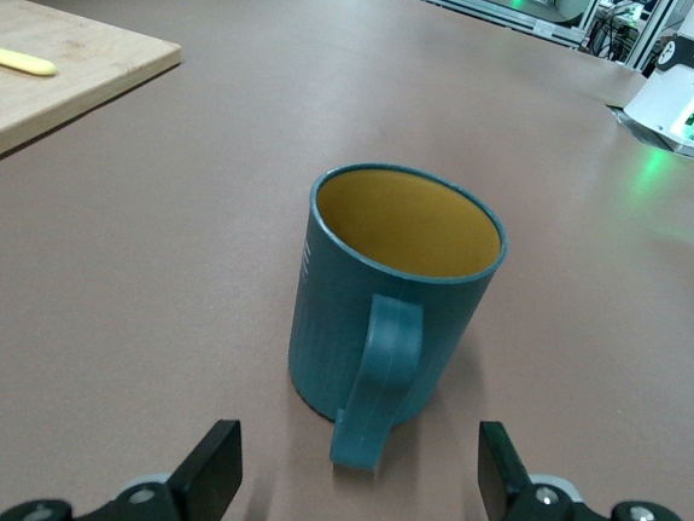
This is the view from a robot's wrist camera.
From the tips of the fingers, how far is it to the cup at x=403, y=249? Give it in meters. Reply in plain English.
The straight-line distance between the gripper tips and the cup at x=403, y=249 is 0.10 m.
